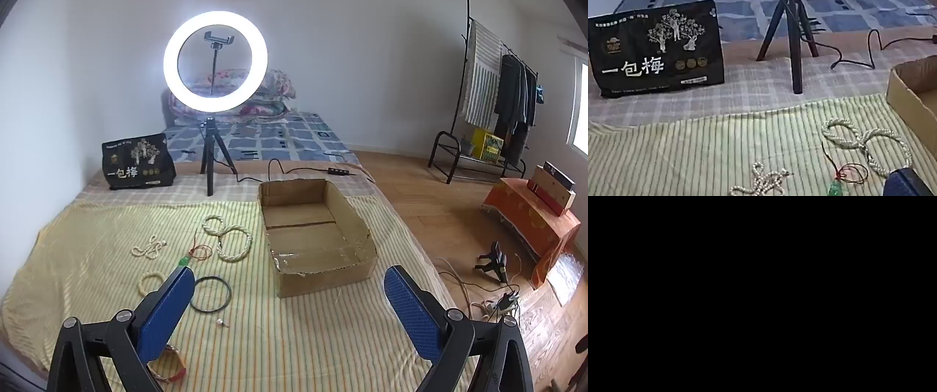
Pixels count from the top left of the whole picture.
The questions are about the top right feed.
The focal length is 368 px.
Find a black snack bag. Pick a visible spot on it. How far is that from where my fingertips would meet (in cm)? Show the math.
Where the fingertips would meet: at (727, 159), depth ≈ 13.1 cm
Black snack bag: at (654, 57), depth ≈ 63.2 cm
Ahead = object depth − fingertip depth = 63.2 − 13.1 = 50.1 cm
Right of the fingertips ≈ -12.8 cm
Down from the fingertips ≈ -4.6 cm
Straight-line distance = √(ahead² + right² + down²) = √(50.1² + (-12.8)² + (-4.6)²) = 51.9 cm
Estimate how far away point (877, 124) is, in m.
0.51
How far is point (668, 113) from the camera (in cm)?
59.0
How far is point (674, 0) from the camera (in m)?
1.16
